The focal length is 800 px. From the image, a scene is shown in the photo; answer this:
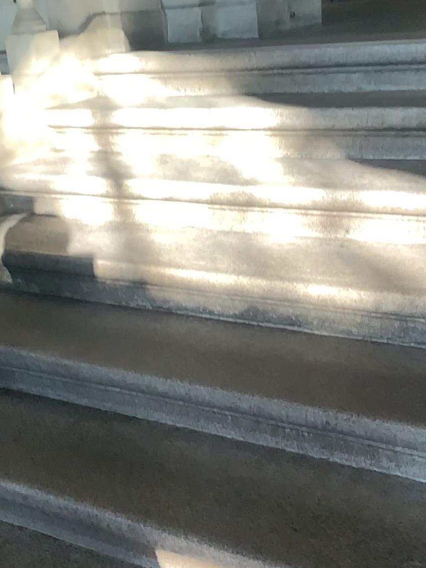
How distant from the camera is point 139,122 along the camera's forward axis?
2710mm

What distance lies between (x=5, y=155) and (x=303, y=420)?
5.25 feet

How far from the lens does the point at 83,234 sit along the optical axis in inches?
92.1

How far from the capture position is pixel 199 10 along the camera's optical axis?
329 centimetres

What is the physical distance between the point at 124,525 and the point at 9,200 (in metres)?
1.36

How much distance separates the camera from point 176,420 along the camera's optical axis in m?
1.80

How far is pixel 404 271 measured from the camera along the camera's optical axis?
1.90 meters

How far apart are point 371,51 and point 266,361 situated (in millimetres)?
1246

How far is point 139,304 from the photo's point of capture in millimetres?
2080

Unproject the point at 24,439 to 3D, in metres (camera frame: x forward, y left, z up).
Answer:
(1.80, 0.43, -0.36)

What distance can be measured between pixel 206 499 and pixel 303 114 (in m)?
1.36

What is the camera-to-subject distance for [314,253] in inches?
80.3

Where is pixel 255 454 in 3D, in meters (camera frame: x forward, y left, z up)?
(1.69, -0.09, -0.36)

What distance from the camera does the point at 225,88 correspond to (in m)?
2.75

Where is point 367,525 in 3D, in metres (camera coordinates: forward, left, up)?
(1.45, -0.28, -0.44)

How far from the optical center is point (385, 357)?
1756 mm
